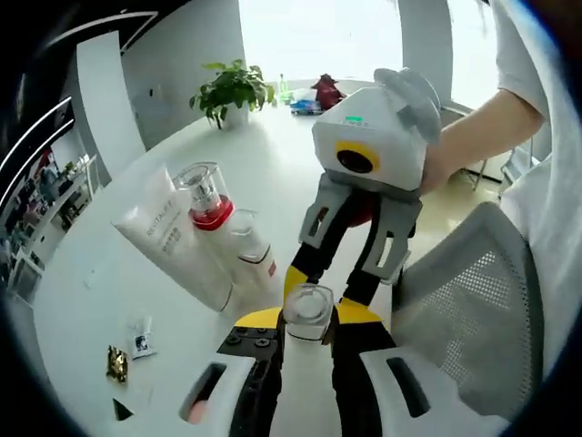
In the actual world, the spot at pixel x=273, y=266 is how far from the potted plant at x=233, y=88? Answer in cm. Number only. 79.5
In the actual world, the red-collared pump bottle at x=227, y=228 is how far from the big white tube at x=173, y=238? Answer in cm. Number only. 5.0
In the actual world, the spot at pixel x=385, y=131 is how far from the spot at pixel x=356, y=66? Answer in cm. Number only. 231.0
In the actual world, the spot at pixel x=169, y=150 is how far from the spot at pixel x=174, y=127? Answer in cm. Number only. 239.8
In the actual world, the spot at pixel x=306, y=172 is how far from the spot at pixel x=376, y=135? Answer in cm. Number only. 36.4
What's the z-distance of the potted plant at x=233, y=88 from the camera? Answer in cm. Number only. 65.9
